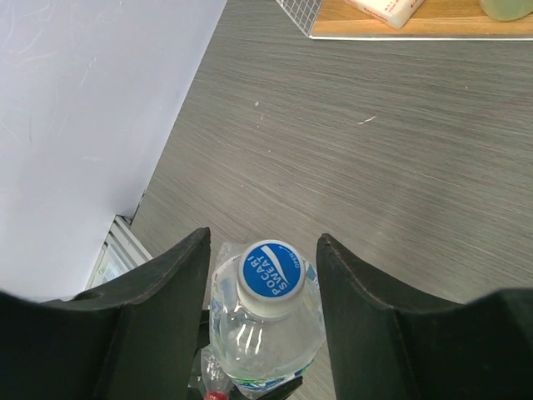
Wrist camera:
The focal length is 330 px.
how wide the blue label at (272,267) is?
around 2.4 cm
How far is the blue label at (272,267) from where the picture was taken?
around 14.1 cm
